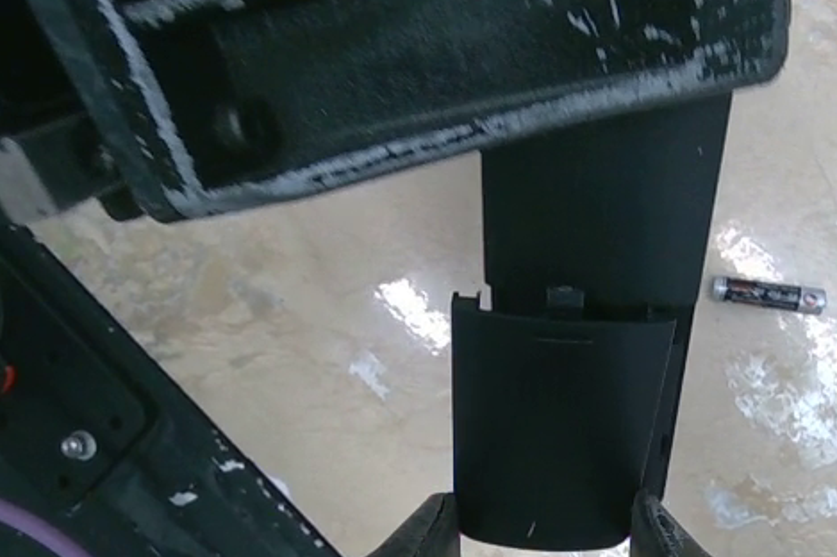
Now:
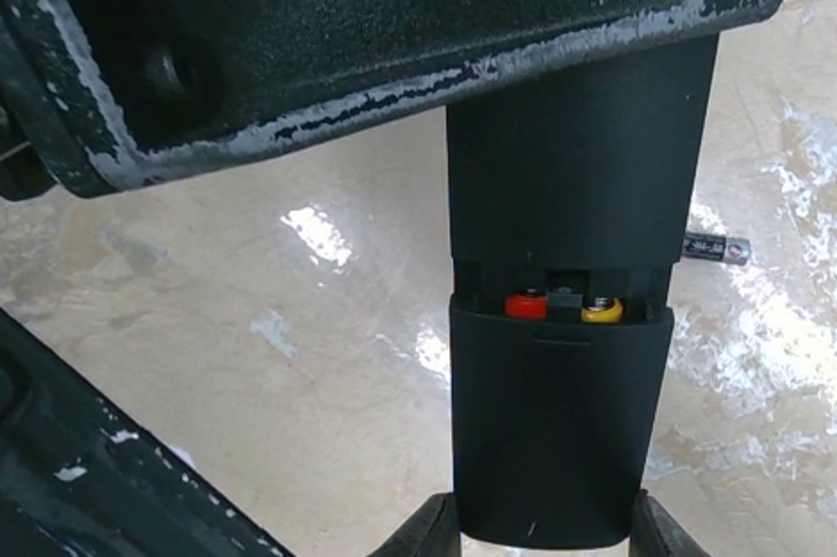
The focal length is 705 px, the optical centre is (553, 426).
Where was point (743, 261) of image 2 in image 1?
[818, 310]
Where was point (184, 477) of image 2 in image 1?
[280, 507]
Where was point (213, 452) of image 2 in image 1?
[308, 484]
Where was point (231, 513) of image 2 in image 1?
[319, 543]
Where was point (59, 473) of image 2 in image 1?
[174, 498]
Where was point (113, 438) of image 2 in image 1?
[222, 467]
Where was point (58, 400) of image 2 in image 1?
[179, 431]
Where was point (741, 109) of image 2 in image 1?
[816, 167]
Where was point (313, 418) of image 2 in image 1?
[400, 455]
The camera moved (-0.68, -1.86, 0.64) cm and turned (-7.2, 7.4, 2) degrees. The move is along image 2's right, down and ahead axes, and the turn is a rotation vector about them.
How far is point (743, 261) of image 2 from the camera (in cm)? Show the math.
Same point in image 1: (818, 310)
Lens distortion: small
Corrected for the turn = (818, 310) rotated by (7.2, -7.4, -2) degrees = (719, 215)
Parallax in y = 215 - 261 = -46 px
Pixels from centre = 215 - 426 = -211 px
Depth = (focal length * move down - pixels from centre * move ahead) / parallax = (705 * (-1.86) - (-211) * 0.64) / (-46) = (-1311.3 - (-135.04)) / (-46) = -1176.26 / (-46) = 25.6 cm
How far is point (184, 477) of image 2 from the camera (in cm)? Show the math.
Same point in image 1: (280, 507)
Lens distortion: small
Corrected for the turn = (280, 507) rotated by (7.2, -7.4, -2) degrees = (173, 432)
Parallax in y = 432 - 477 = -45 px
Pixels from centre = 432 - 426 = 6 px
Depth = (focal length * move down - pixels from centre * move ahead) / parallax = (705 * (-1.86) - 6 * 0.64) / (-45) = (-1311.3 - 3.84) / (-45) = -1315.14 / (-45) = 29.2 cm
